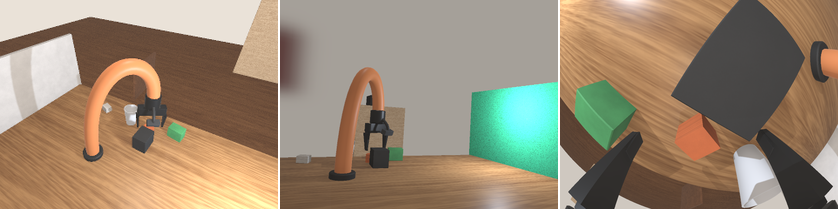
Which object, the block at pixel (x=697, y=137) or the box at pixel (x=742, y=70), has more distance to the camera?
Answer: block
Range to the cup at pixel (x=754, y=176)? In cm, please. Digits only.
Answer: 10.9
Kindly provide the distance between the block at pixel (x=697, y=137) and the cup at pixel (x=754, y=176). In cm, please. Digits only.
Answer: 9.6
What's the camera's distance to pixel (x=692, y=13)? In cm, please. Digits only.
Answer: 10.4
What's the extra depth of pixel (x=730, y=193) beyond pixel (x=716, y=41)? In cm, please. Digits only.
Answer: 171.4
